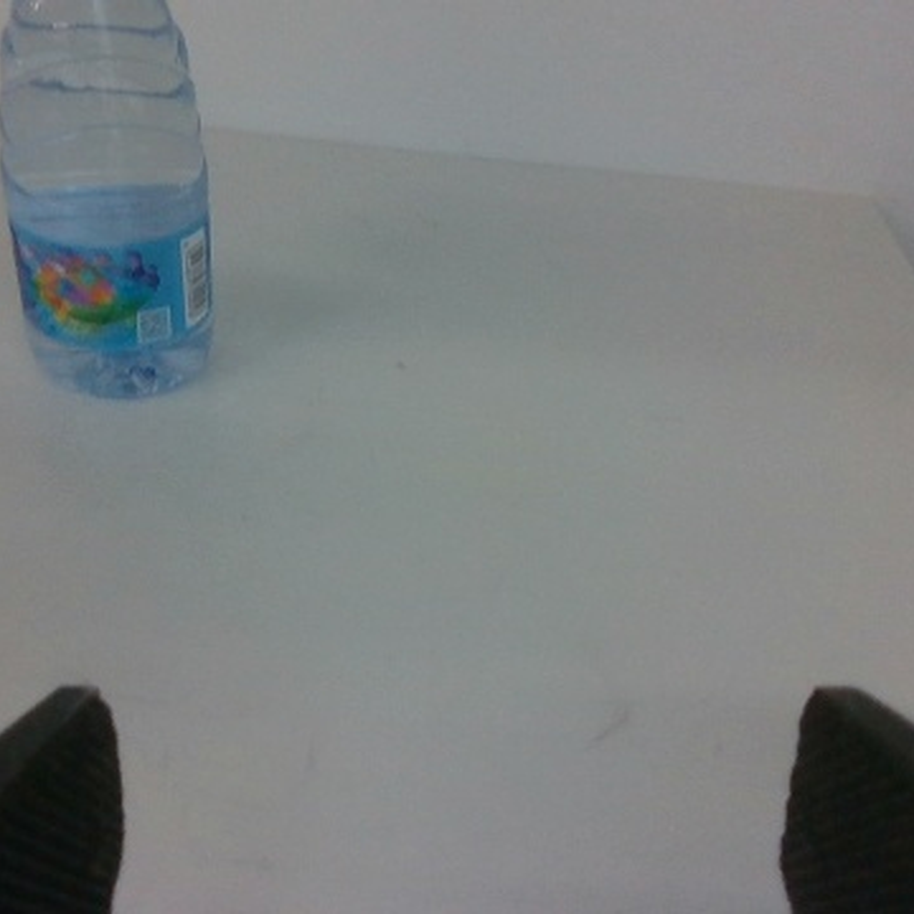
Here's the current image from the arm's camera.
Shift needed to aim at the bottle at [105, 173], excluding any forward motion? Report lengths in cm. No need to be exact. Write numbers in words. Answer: Ten centimetres to the left, then three centimetres up
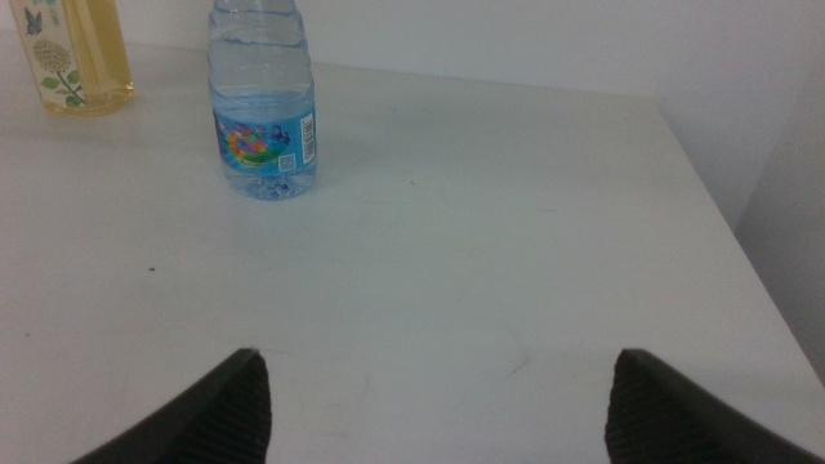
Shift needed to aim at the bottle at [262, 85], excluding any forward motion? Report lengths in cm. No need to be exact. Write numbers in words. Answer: Ten centimetres to the left, then three centimetres up
